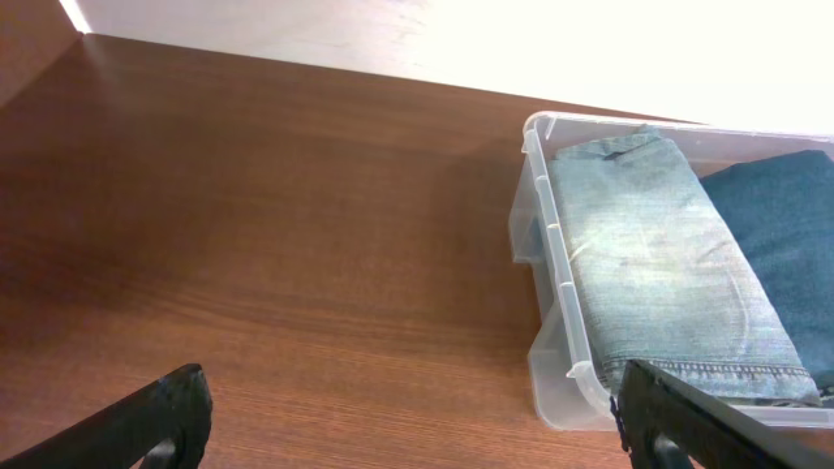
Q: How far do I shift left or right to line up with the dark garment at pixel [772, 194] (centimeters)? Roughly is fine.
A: 32 cm right
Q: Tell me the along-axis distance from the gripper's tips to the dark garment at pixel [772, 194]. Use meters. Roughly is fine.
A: Approximately 0.29 m
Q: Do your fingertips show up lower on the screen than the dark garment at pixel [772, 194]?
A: Yes
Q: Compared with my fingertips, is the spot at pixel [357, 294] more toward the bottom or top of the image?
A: Top
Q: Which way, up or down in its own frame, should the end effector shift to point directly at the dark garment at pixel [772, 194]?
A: Down
